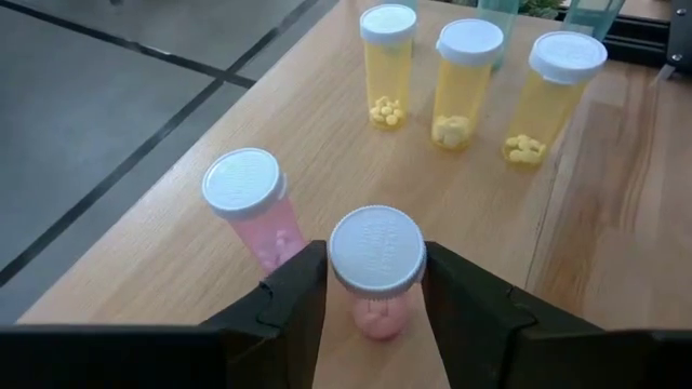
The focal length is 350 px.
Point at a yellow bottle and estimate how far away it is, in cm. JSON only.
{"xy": [387, 21], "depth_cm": 16.3}
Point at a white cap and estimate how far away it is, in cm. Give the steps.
Position in the image: (375, 241)
Edge pixels: (329, 252), (425, 252)
Span in the image = 425 - 329 = 96 px
Real span ≈ 2.6 cm
Depth = focal length × real span / span in the image = 350 × 2.6 / 96 = 9.5 cm
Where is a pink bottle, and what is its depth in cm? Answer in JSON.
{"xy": [243, 185], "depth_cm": 11.4}
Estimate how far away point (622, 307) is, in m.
0.275
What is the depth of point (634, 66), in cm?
43.3
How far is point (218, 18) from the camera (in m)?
2.295
